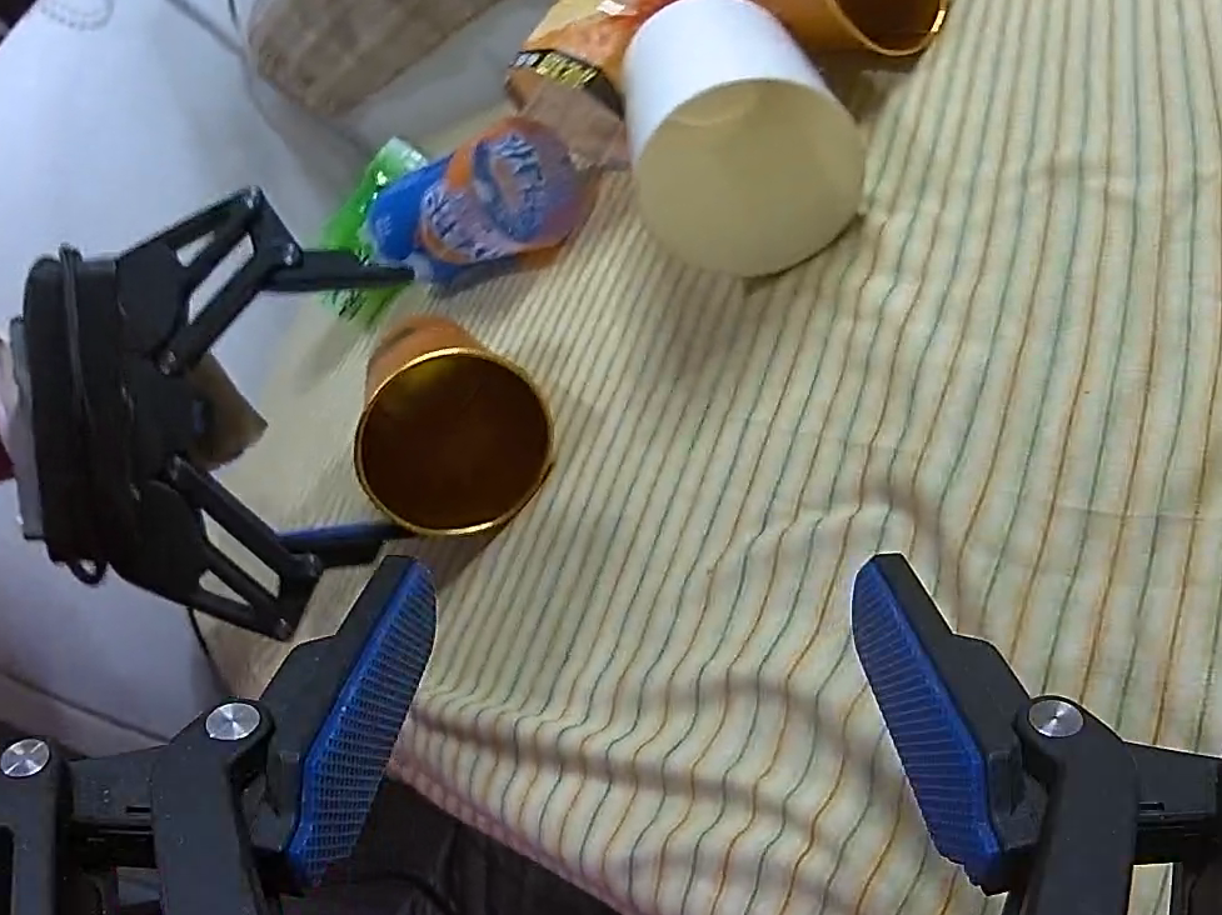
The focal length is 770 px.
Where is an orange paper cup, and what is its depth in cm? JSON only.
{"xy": [454, 440], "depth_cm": 29.2}
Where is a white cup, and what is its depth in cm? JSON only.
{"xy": [746, 153], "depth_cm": 22.6}
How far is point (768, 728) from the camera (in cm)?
17.6
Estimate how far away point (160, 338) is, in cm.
23.4
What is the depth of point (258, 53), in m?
0.63
